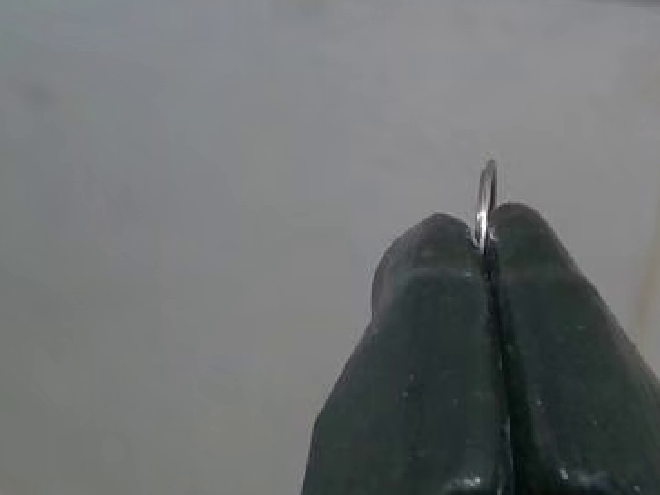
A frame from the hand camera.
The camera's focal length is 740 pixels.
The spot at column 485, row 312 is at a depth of 0.071 m.
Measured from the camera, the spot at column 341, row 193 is 0.464 m away.
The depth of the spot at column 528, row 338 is 0.067 m.
